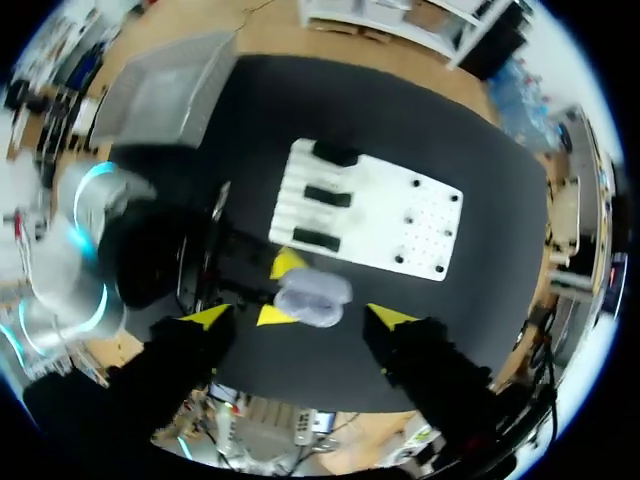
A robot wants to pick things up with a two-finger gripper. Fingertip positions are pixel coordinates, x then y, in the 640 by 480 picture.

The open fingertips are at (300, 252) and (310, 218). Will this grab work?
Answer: Yes

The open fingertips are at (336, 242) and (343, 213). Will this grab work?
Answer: No

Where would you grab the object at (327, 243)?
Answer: [[312, 251], [319, 224]]

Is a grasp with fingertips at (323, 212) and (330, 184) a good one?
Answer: Yes

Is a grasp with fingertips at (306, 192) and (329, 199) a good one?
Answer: No

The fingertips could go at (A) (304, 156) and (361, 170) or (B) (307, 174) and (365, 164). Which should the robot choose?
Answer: A

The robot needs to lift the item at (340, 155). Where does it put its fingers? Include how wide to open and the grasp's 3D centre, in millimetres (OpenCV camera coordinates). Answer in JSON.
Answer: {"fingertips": [[329, 172], [338, 143]], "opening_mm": 48, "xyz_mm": [39, -110, 291]}

